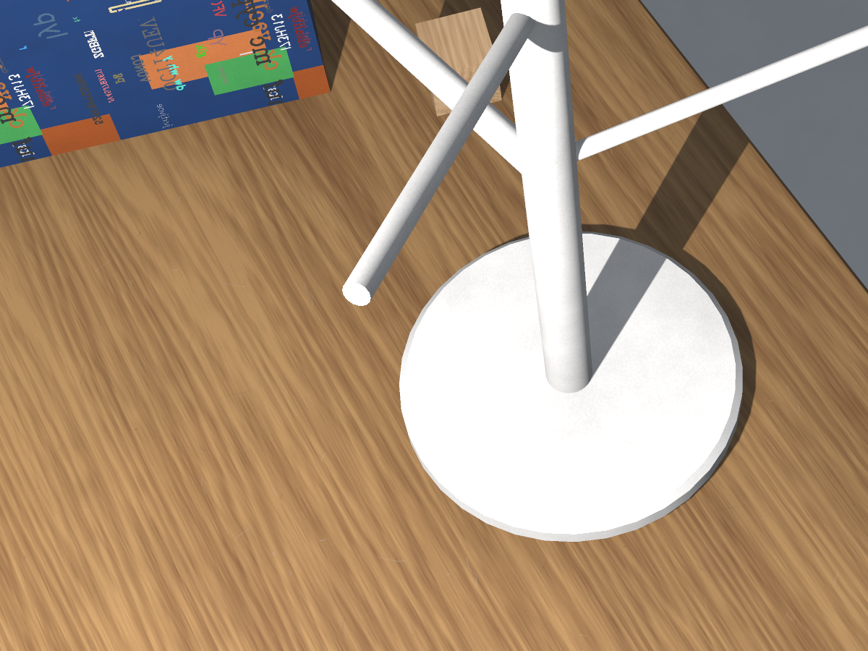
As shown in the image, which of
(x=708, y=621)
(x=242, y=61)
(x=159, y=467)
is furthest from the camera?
(x=242, y=61)

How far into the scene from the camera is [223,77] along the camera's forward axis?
0.88m

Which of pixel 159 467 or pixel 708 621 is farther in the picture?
pixel 159 467

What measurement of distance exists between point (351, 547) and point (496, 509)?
64 millimetres

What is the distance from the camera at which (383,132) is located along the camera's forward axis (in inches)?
34.91

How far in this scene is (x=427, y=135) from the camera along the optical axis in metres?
0.88

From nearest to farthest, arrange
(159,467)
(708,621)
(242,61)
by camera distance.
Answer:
(708,621)
(159,467)
(242,61)

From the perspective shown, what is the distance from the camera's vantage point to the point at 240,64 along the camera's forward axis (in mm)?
870

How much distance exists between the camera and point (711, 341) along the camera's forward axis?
2.612ft

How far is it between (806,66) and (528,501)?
0.746 feet

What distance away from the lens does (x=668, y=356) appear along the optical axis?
2.608 feet

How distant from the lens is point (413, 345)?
81.1cm

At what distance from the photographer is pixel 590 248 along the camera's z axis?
82.6cm

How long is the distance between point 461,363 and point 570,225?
0.455ft

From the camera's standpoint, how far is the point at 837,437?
783 mm

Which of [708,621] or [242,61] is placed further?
[242,61]

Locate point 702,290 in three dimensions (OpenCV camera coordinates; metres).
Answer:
(0.116, -0.015, 0.809)

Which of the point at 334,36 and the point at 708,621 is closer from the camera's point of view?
the point at 708,621

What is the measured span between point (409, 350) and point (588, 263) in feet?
0.29

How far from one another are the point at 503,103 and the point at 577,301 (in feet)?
0.61

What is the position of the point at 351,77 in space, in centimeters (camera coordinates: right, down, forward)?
(-4.0, -12.0, 90.5)

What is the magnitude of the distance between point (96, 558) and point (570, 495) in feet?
0.66

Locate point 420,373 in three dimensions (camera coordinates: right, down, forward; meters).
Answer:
(-0.006, 0.021, 0.804)
